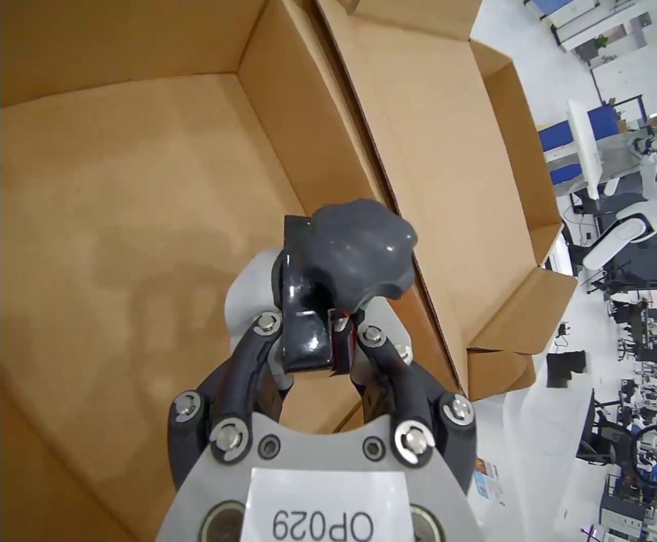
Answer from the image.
| depth at the spot at column 132, row 156 | 14.0 cm |
| the spot at column 80, row 136 → the spot at column 497, row 314 length | 36.5 cm |
| the spot at column 80, row 136 z-depth | 12.5 cm |
| viewer distance to the spot at column 497, row 314 | 25.5 cm |
| measured depth of the spot at column 351, row 56 | 15.7 cm |
| the spot at column 465, row 226 camera range | 24.0 cm |
| distance between the spot at column 351, row 56 and the spot at column 111, row 145 | 16.0 cm |
